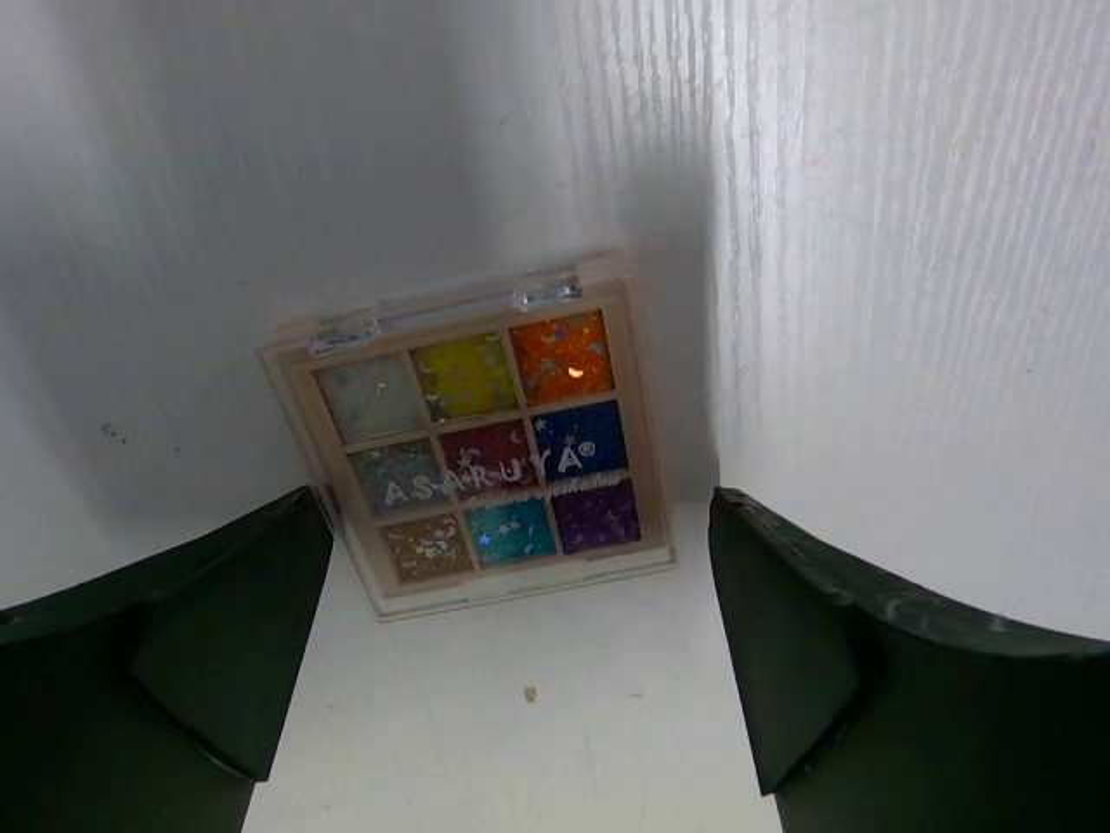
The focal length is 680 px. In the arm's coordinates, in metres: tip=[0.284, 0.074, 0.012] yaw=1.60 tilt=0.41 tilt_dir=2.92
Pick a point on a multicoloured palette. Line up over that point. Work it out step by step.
Multicoloured palette: pixel (472, 434)
Going straight down, the gripper lands at: (517, 499)
Error right in the image ≈ -0.008 m
Error up in the image ≈ 0.019 m
Image right, in the arm's axes = (cos(yaw), sin(yaw)) = (cos(1.60), sin(1.60)) = (-0.029, 1.000)
Image up, in the arm's axes = (-sin(yaw), cos(yaw)) = (-1.000, -0.029)
Move = error right × image right + error up × image up = -0.008 × (-0.029, 1.000) + 0.019 × (-1.000, -0.029) = (-0.019, -0.009) m
New position = tip + move = (0.284, 0.074) + (-0.019, -0.009) = (0.265, 0.065) m
Distance to move = √((-0.019)² + (-0.009)²) = 0.021 m
Already lined up (within 0.02 m)? 0.021 ≥ 0.02, so no
